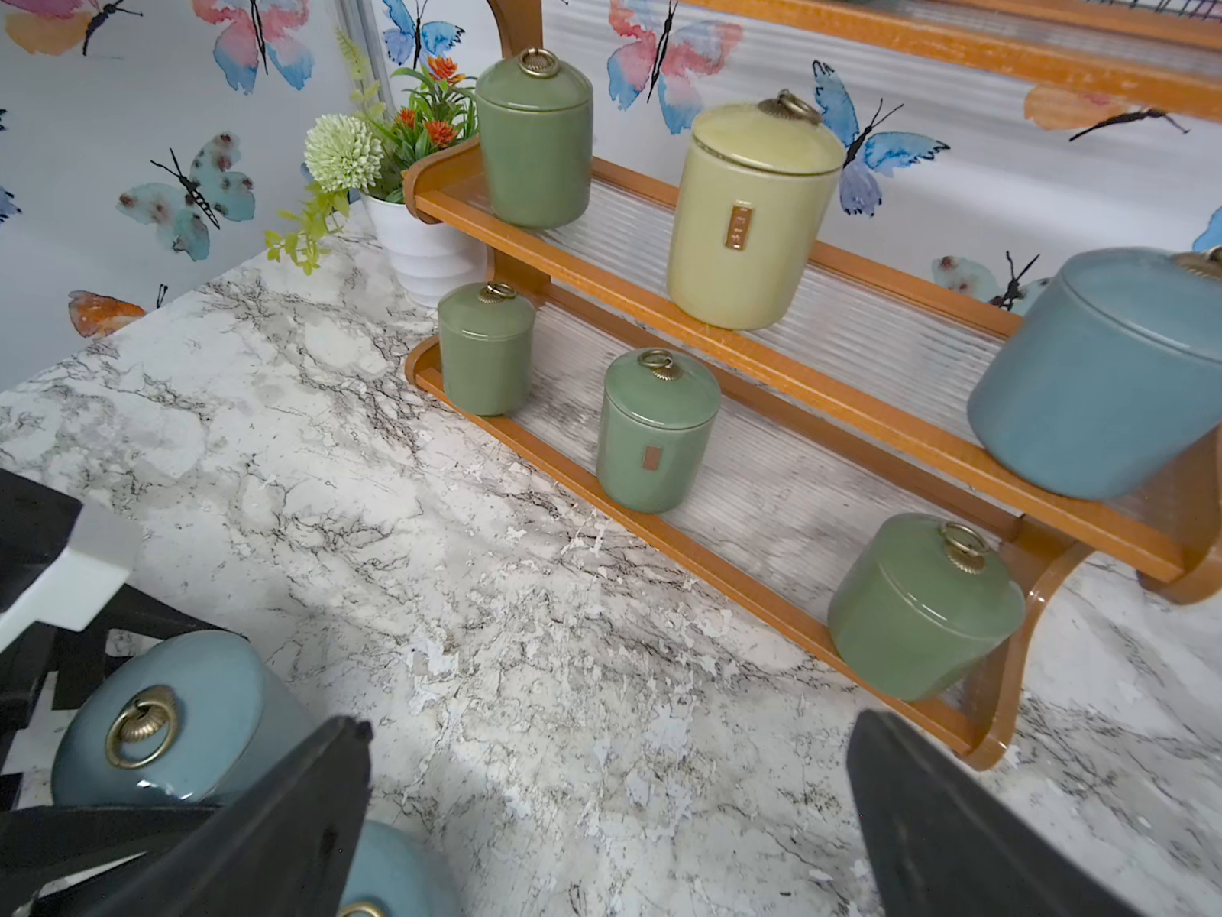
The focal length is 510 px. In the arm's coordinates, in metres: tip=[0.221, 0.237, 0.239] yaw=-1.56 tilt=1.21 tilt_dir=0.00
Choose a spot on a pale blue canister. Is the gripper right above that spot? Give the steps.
Pale blue canister: pixel (1122, 373)
Going straight down, the gripper lands at: (589, 886)
Error right in the picture ≈ 0.192 m
Error up in the picture ≈ 0.127 m
Picture right, in the arm's axes = (cos(yaw), sin(yaw)) = (cos(-1.56), sin(-1.56)) = (0.011, -1.000)
Picture up, in the arm's axes = (-sin(yaw), cos(yaw)) = (1.000, 0.011)
Move = error right × picture right + error up × picture up = 0.192 × (0.011, -1.000) + 0.127 × (1.000, 0.011) = (0.129, -0.191) m
Target = tip + move = (0.221, 0.237) + (0.129, -0.191) = (0.350, 0.046) m
Length of the move = √(0.129² + (-0.191)²) = 0.230 m
Lined up (within 0.02 m)? 0.230 ≥ 0.02, so no
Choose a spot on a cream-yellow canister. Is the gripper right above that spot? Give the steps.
Cream-yellow canister: pixel (749, 221)
Going straight down, the gripper lands at: (589, 886)
Error right in the picture ≈ 0.069 m
Error up in the picture ≈ 0.224 m
Picture right, in the arm's axes = (cos(yaw), sin(yaw)) = (cos(-1.56), sin(-1.56)) = (0.011, -1.000)
Picture up, in the arm's axes = (-sin(yaw), cos(yaw)) = (1.000, 0.011)
Move = error right × picture right + error up × picture up = 0.069 × (0.011, -1.000) + 0.224 × (1.000, 0.011) = (0.225, -0.067) m
Target = tip + move = (0.221, 0.237) + (0.225, -0.067) = (0.446, 0.170) m
Length of the move = √(0.225² + (-0.067)²) = 0.235 m
Lined up (within 0.02 m)? 0.235 ≥ 0.02, so no
